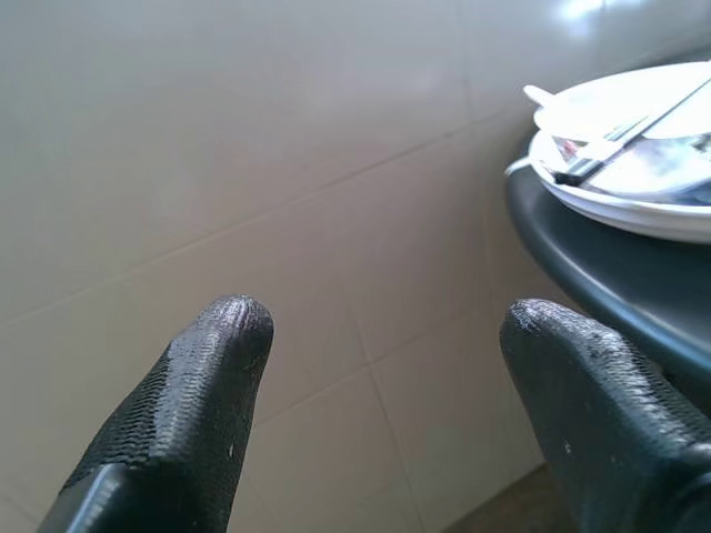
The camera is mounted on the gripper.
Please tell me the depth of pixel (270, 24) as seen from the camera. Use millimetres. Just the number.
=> 373
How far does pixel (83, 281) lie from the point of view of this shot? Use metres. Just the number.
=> 0.394
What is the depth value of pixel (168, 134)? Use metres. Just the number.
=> 0.375
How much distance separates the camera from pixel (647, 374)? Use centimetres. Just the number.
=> 6.5
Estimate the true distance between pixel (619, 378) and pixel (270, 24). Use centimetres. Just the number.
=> 39.2
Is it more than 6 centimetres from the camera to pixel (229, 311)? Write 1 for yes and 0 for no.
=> 1
